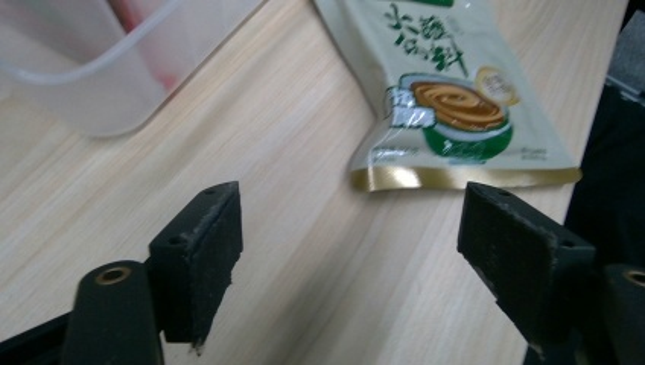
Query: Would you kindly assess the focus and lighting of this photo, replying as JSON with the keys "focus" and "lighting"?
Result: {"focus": "slightly soft", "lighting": "fairly even, with some soft shadows"}
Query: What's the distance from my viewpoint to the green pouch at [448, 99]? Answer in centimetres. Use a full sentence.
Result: The camera's distance to the green pouch at [448, 99] comes out to 16.7 cm.
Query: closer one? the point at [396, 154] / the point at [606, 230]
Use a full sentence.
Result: Weighing the point at [396, 154] against the point at [606, 230] for camera distance, the nearer is the point at [396, 154].
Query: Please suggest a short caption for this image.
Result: Open gripper near a food packet
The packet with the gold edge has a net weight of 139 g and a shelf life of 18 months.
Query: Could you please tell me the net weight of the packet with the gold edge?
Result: 139 g
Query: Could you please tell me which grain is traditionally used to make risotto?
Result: Rice
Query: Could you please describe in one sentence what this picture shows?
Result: A black two-fingered gripper is held open above a light wood-grain surface, with a pale packet with gold trim and a translucent plastic container nearby.
